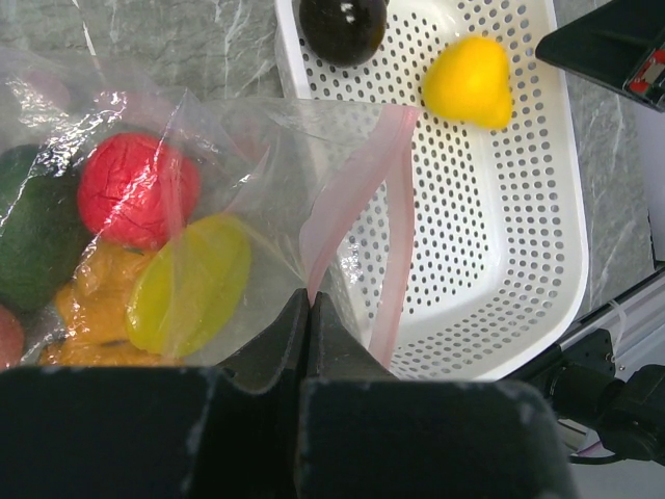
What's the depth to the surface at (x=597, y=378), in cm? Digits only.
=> 43.5
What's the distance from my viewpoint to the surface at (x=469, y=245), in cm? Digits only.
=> 41.6
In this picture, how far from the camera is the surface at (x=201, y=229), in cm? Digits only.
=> 25.5
